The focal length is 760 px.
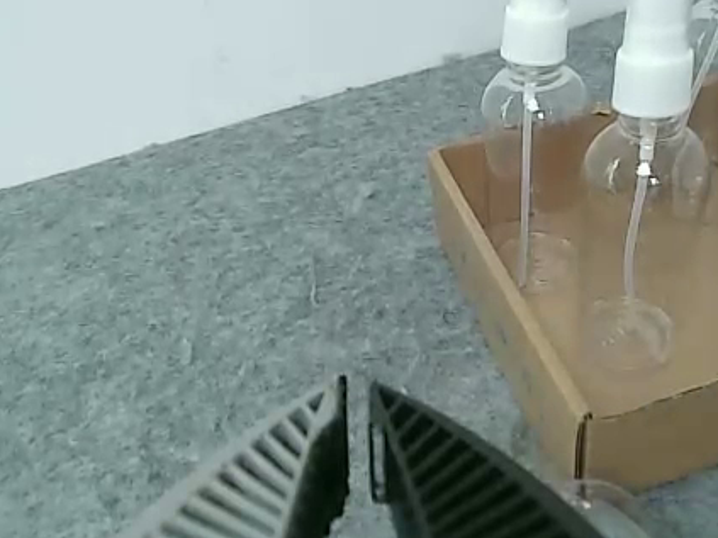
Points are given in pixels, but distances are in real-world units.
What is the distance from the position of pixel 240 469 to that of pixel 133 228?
0.387 metres

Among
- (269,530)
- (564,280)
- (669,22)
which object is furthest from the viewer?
(564,280)

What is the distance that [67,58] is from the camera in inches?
19.49

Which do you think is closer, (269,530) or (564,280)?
(269,530)

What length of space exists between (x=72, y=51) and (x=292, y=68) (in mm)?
137

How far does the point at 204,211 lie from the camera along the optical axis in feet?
1.557

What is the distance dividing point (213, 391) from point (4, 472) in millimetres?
98

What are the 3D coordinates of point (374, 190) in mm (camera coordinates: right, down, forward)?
(9, -47, 459)

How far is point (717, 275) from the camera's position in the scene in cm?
37.2

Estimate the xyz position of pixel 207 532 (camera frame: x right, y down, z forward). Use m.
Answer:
(-0.019, 0.033, 0.098)

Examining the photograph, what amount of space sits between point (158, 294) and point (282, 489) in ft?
1.127

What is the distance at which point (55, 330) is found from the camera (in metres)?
0.428

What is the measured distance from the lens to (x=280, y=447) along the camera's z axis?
0.115 m

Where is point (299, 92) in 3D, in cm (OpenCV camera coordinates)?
(-4.2, -12.5, 54.8)

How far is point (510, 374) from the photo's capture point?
335 mm

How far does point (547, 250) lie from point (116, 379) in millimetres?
228

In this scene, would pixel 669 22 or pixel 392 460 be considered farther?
pixel 669 22

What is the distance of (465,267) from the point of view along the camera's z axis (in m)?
0.372

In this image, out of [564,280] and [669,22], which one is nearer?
[669,22]

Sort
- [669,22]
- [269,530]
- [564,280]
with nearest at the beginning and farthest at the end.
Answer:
[269,530], [669,22], [564,280]

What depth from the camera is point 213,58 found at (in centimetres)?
51.9

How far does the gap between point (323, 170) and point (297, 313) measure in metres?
0.114

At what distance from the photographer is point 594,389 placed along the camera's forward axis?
0.344m
